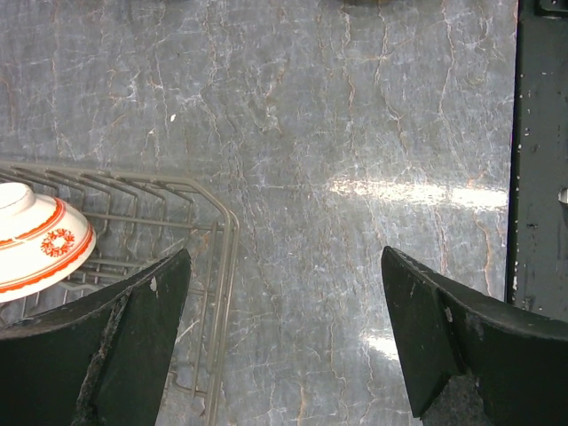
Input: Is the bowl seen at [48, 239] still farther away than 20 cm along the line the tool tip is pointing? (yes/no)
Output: No
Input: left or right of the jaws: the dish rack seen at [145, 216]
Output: left
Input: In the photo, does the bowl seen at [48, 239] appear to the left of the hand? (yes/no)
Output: Yes
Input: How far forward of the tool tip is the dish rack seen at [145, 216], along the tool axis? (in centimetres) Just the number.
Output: 14.4
